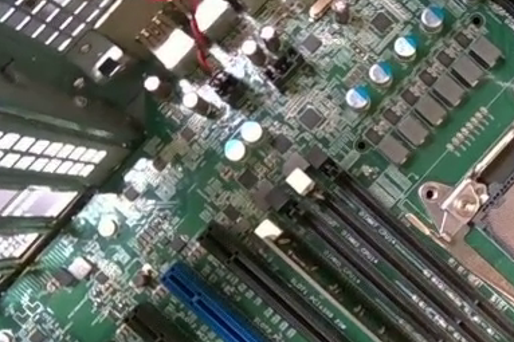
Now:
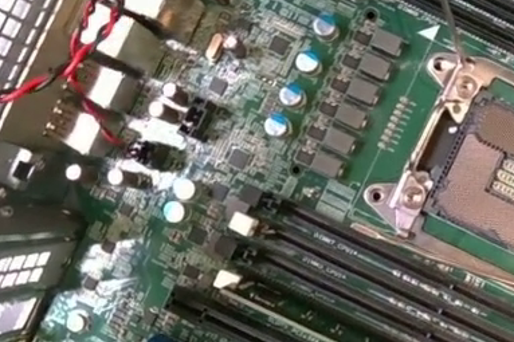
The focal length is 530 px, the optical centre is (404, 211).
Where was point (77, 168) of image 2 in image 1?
[156, 80]
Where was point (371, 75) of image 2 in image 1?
[460, 77]
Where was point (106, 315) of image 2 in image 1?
[137, 229]
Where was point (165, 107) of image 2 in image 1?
[257, 49]
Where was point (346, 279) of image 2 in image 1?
[377, 264]
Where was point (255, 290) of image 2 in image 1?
[292, 248]
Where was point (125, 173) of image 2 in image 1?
[199, 99]
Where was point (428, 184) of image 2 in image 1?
[484, 197]
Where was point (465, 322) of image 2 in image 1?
[478, 339]
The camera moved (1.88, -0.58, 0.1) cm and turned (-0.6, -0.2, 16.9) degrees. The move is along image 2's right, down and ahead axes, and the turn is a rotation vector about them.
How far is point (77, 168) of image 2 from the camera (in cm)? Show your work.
In image 1: (156, 80)
Lens distortion: small
Corrected for the turn = (156, 80) rotated by (0.6, 0.2, -16.9) degrees = (130, 152)
Disparity in x = 130 - 77 = 53 px
Pixels from centre = 130 - 404 = -274 px
Depth = (focal length * move right - pixels from centre * move ahead) / disparity = (530 * 1.88 - (-274) * 0.1) / 53 = (996.4 - (-27.4)) / 53 = 1023.8 / 53 = 19.3 cm
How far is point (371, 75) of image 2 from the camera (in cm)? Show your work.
In image 1: (460, 77)
Lens distortion: small
Corrected for the turn = (460, 77) rotated by (0.6, 0.2, -16.9) degrees = (420, 60)
Disparity in x = 420 - 371 = 49 px
Pixels from centre = 420 - 404 = 16 px
Depth = (focal length * move right - pixels from centre * move ahead) / disparity = (530 * 1.88 - 16 * 0.1) / 49 = (996.4 - 1.6) / 49 = 994.8 / 49 = 20.3 cm
